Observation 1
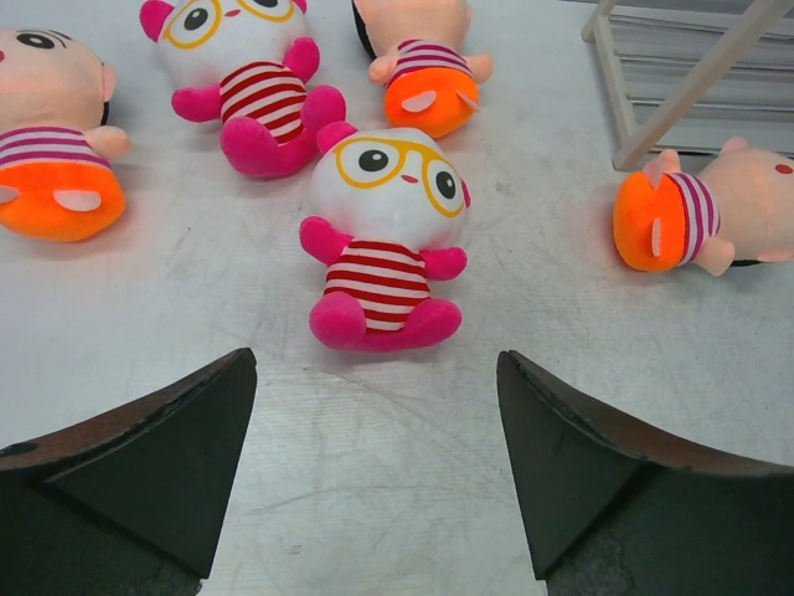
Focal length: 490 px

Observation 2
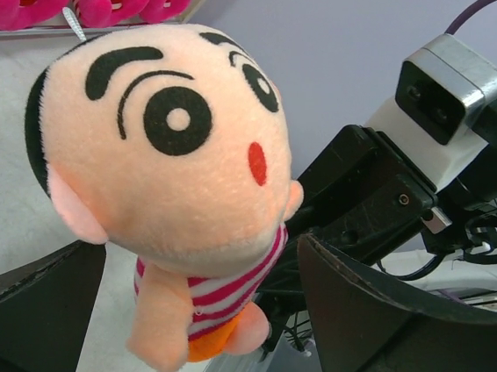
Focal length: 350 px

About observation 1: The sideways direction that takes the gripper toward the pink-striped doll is left.
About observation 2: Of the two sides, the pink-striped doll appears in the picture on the left.
